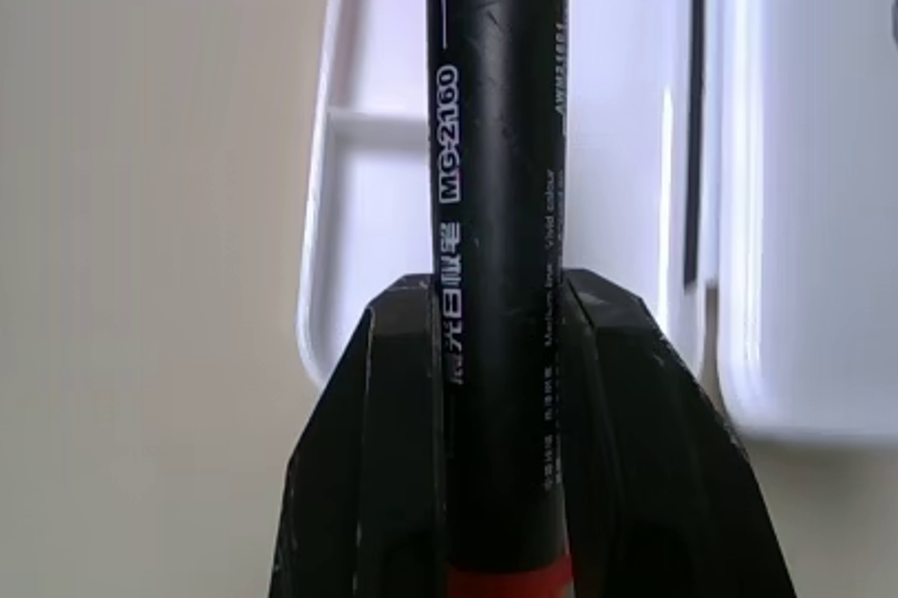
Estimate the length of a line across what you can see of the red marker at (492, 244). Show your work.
Physical size ≈ 1.6 cm
Edges: (434, 245), (562, 244)
Size in the image = √((562 - 434)² + (245 - 244)²) = 128 px
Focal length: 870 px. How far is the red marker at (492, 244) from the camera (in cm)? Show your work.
Distance = focal length · physical size / size in the image = 870 · 1.6 / 128 = 10.9 cm
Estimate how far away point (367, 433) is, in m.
0.09
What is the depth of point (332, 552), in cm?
7.6
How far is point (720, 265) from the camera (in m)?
0.18
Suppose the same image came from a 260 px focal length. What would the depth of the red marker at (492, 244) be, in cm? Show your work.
Distance = focal length · physical size / size in the image = 260 · 1.6 / 128 = 3.2 cm
